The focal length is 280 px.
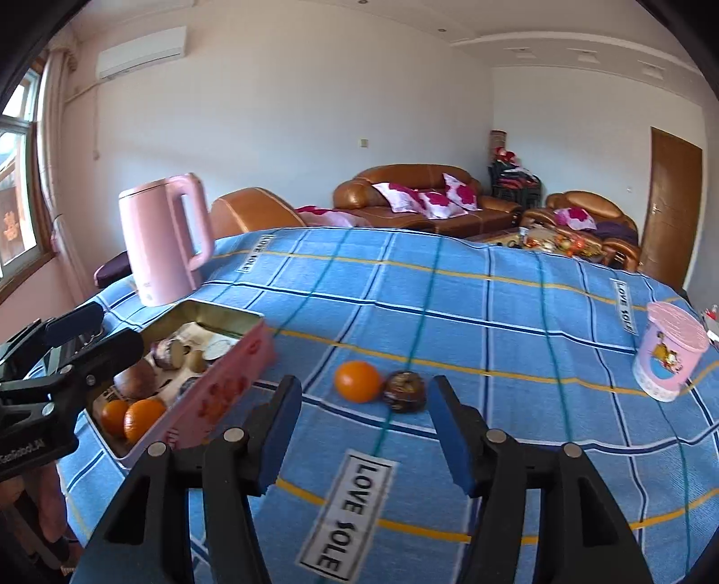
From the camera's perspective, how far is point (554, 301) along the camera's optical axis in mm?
301

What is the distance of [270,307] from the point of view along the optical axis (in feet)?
1.182

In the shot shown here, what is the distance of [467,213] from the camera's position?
2.517 metres

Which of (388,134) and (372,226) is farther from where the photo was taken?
(388,134)

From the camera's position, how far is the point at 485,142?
3.377 meters

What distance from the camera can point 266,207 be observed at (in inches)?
46.08

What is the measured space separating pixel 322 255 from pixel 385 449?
1.046 ft

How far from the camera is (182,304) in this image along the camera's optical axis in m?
0.302

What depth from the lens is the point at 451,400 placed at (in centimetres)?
9.4

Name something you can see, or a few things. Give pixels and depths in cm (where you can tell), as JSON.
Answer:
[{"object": "pink tin tray", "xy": [234, 373], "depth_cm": 22.1}, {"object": "pink kettle", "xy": [164, 238], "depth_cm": 36.2}, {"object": "pink cartoon cup", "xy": [670, 355]}, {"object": "dark brown fruit", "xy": [405, 390], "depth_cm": 21.0}]

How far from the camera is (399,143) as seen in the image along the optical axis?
104.64 inches

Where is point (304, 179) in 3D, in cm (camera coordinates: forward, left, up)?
(228.4, 53.6, 119.0)

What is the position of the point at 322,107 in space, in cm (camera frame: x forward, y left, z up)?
(204.6, 37.0, 187.5)

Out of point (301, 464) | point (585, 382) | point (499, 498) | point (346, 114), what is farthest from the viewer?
point (346, 114)

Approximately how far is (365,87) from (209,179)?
1.787m

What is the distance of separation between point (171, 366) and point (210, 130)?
89.41 inches

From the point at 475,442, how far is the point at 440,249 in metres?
0.353

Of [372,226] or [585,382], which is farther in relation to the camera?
[372,226]
